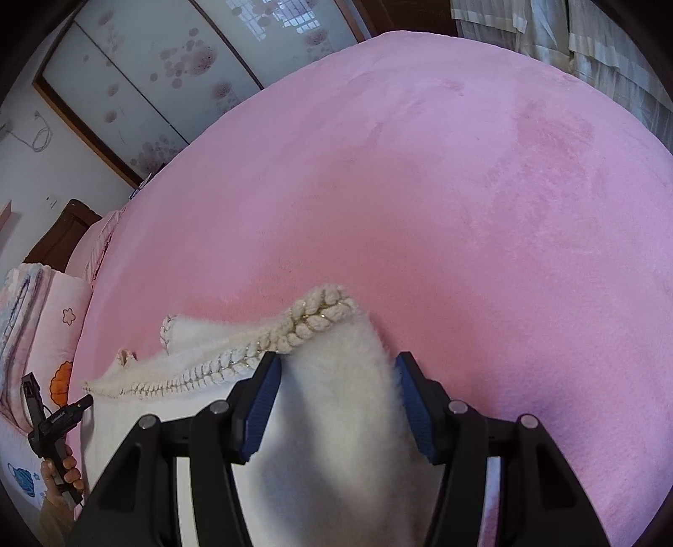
Hey, which is nearer the camera, the spot at (x=549, y=300) or the spot at (x=181, y=269)? spot at (x=549, y=300)
20 cm — is the sweater at (x=337, y=420) closer than that to the camera? Return a boolean. True
What is the true 3D distance from the sweater at (x=337, y=420) to the spot at (x=389, y=351)? In cm, please. Round it. Digits only. 5
What distance is the spot at (x=216, y=280) from the camera at? In cm, please. Round it. Digits only. 24
